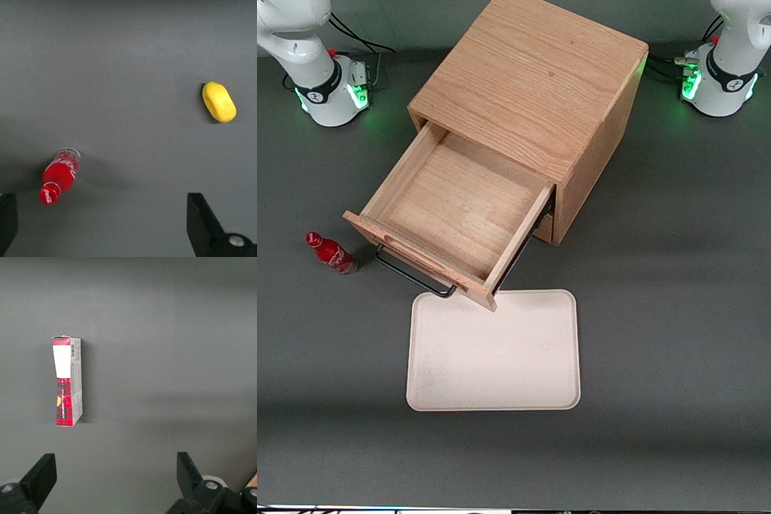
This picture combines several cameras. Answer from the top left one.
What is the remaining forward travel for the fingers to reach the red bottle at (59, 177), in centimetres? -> approximately 29.8 centimetres
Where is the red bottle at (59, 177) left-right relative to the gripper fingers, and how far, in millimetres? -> 84 millimetres to the left
